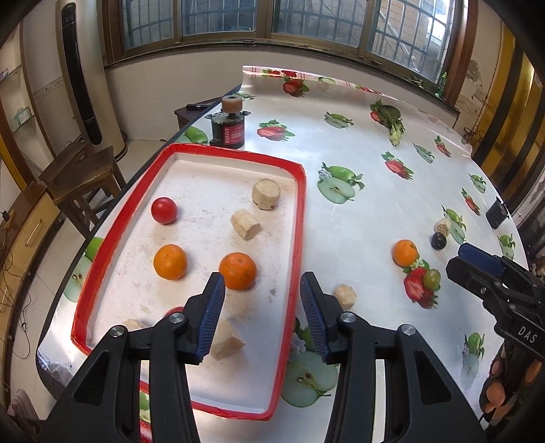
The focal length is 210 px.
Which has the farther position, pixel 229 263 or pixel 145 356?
pixel 229 263

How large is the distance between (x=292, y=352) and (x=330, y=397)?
64mm

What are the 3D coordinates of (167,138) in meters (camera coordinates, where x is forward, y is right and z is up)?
(1.681, -0.866, 0.777)

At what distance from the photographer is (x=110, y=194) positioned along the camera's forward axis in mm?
1255

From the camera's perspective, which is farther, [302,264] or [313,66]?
[313,66]

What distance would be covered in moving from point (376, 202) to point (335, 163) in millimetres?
102

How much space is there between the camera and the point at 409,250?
8.25 inches

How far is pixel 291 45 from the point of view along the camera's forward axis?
2.995 ft

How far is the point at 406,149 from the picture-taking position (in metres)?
0.422

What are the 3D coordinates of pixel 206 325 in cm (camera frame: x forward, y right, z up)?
(8.1, -2.4, -4.4)

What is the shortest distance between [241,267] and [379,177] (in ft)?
0.979

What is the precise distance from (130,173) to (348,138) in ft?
5.390

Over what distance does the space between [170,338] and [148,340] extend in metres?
0.012

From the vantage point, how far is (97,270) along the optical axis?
0.557 feet

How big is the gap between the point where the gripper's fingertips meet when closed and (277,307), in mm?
80

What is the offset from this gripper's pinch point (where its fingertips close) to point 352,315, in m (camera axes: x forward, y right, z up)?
(-0.056, 0.037, -0.003)

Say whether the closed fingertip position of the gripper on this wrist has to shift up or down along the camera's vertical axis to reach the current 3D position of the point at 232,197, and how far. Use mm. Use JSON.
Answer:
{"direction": "up", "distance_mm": 69}

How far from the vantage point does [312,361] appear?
16.3 centimetres

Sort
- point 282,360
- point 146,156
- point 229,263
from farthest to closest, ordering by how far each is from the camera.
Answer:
point 146,156, point 229,263, point 282,360

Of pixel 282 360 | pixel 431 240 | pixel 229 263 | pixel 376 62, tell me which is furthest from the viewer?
pixel 376 62

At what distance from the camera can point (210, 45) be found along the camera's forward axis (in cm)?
97.2

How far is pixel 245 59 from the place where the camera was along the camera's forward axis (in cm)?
103.1

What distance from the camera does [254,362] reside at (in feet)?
0.522

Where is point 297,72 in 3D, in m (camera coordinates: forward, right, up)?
(0.430, 0.091, 0.387)

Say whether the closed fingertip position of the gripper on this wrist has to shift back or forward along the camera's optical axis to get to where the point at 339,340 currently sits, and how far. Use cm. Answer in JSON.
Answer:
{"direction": "back", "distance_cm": 6.5}

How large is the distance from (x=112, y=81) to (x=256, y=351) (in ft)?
7.107

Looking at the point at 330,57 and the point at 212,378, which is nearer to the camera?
the point at 212,378
